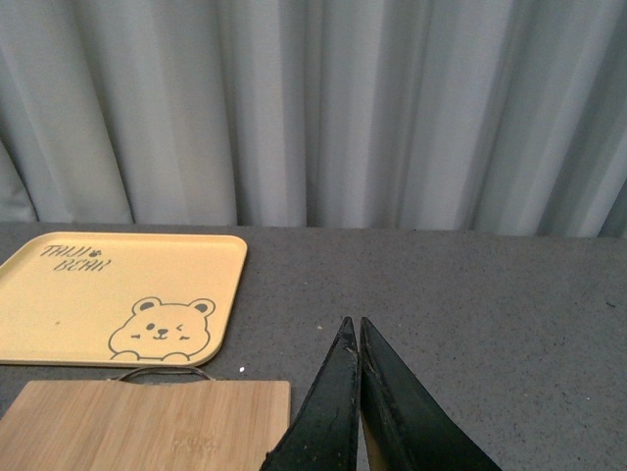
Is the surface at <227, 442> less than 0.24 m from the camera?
No
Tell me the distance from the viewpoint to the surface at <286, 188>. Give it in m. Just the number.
0.58
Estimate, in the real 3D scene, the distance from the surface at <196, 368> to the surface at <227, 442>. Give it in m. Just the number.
0.09
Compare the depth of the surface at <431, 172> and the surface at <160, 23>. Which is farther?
surface at <431, 172>
